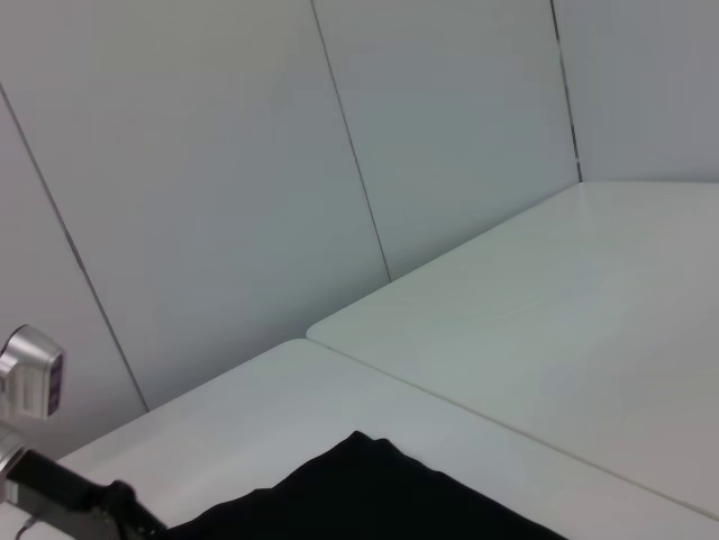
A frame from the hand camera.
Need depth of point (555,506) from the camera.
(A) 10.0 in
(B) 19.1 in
(B)
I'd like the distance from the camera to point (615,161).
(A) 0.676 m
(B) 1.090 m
(B)
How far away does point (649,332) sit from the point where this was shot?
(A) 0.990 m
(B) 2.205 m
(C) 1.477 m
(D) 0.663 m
(D)
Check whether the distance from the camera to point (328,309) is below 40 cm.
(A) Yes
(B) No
(B)
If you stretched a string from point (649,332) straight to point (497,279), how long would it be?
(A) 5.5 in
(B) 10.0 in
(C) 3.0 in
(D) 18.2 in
(B)
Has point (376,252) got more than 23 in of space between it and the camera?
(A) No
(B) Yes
(B)
